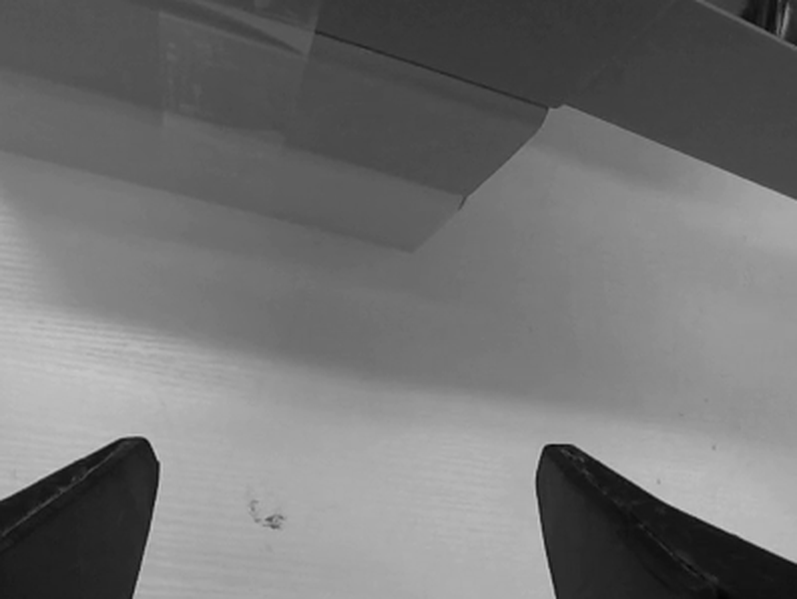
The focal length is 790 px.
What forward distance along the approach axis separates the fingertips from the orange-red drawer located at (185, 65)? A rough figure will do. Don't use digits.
One hundred forty-two millimetres

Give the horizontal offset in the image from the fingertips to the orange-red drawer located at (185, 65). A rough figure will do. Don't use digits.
Left: fifty-four millimetres

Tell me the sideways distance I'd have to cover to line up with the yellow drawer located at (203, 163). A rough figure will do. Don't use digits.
Left: sixty-three millimetres

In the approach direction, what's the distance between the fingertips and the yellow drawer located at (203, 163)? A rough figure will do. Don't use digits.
One hundred seventy-seven millimetres

